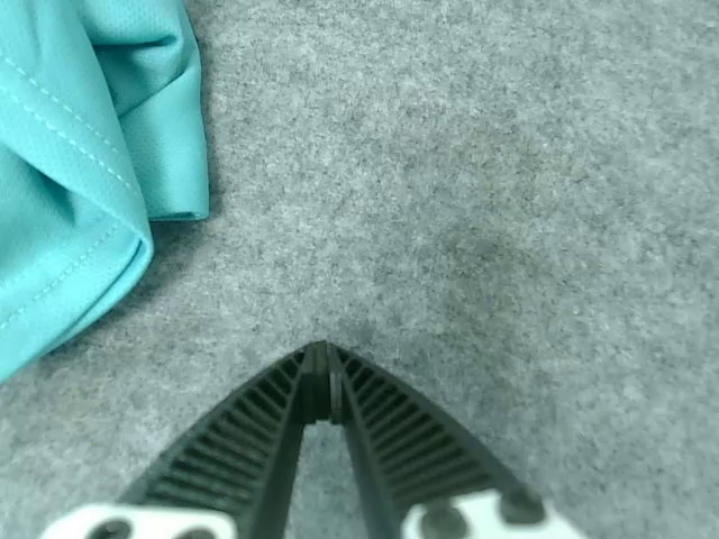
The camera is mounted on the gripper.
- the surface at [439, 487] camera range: 8 cm
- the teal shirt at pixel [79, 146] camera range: 12 cm
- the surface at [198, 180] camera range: 15 cm
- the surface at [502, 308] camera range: 17 cm
